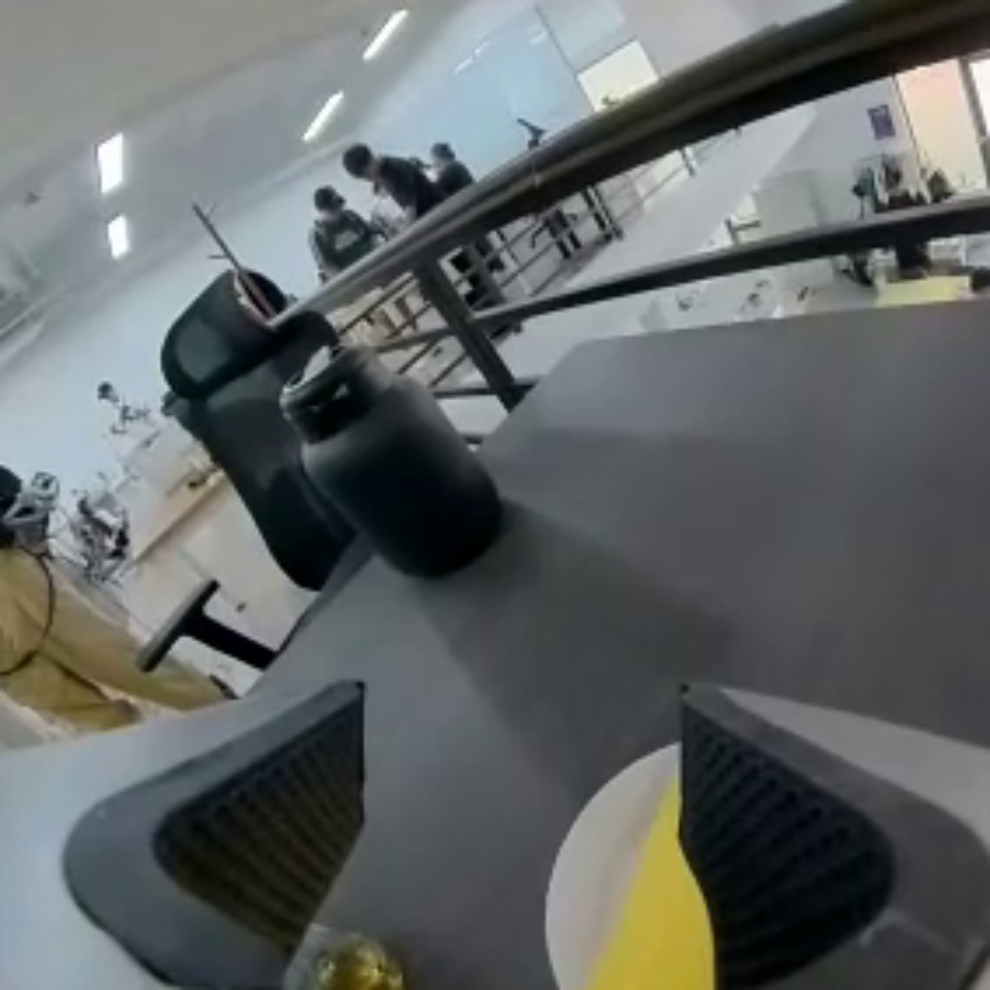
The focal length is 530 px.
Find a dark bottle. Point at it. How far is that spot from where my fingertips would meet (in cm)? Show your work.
Where the fingertips would meet: at (483, 697), depth ≈ 10.7 cm
Dark bottle: at (390, 470), depth ≈ 43.1 cm
Ahead = object depth − fingertip depth = 43.1 − 10.7 = 32.4 cm
Right of the fingertips ≈ -9.7 cm
Down from the fingertips ≈ -3.5 cm
Distance = √(ahead² + right² + down²) = √(32.4² + (-9.7)² + (-3.5)²) = 34.0 cm
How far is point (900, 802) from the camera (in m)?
0.047
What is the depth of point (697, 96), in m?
0.454
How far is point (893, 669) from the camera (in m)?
0.219
